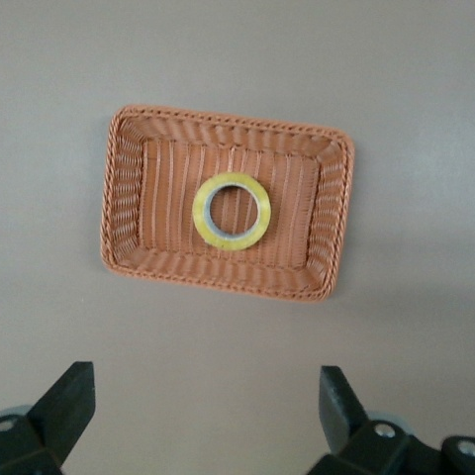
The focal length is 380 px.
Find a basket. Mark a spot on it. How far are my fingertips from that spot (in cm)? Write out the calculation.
Where the fingertips would meet: pixel (207, 386), depth ~ 16.4 cm
Basket: pixel (125, 198), depth ~ 58.2 cm
Forward = object depth - fingertip depth = 58.2 - 16.4 = 41.8 cm
Right of the fingertips ~ -15.1 cm
Down from the fingertips ~ -12.8 cm
Total distance = sqrt(forward**2 + right**2 + down**2) = sqrt(41.8**2 + (-15.1)**2 + (-12.8)**2) = 46.3 cm
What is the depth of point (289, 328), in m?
0.619
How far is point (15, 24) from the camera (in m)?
0.588
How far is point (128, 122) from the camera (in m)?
0.544
